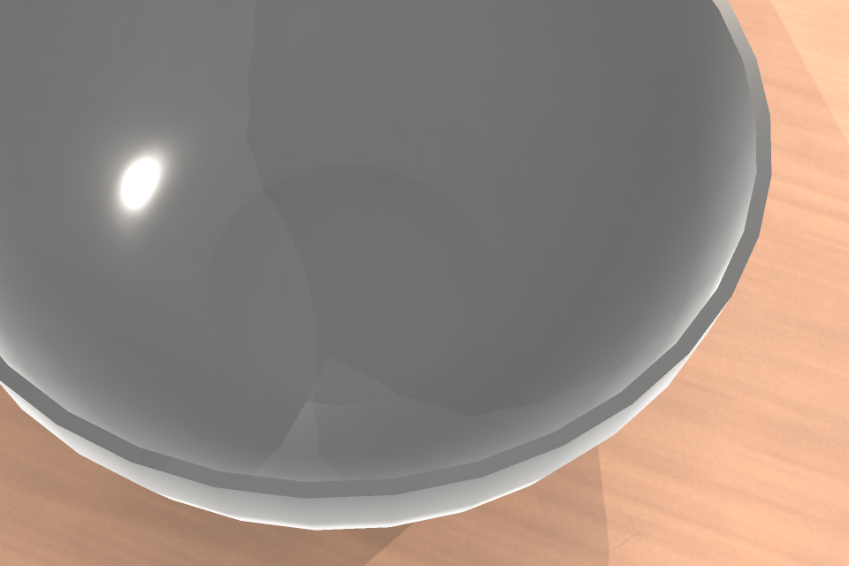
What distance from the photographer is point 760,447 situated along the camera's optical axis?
0.311m

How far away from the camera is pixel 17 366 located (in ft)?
0.857

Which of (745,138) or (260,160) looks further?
(260,160)

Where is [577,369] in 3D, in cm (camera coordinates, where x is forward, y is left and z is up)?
(29.8, -3.5, -1.9)

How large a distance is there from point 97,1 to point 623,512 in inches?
6.82

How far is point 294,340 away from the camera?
12.53 inches

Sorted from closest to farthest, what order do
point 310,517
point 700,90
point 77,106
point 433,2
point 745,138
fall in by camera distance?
point 310,517 → point 745,138 → point 700,90 → point 77,106 → point 433,2

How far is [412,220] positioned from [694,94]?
0.261ft

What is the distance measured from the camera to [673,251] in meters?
0.295

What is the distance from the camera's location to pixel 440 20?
1.127 feet

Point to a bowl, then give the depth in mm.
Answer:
[365, 237], 335 mm

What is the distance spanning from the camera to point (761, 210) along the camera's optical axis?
0.257 meters

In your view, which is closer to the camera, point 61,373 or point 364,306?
point 61,373

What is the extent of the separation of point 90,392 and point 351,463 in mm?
59

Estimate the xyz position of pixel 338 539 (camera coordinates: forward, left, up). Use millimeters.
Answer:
(296, 19, -57)

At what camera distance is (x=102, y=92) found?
32.4 centimetres

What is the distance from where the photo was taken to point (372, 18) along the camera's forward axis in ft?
1.135
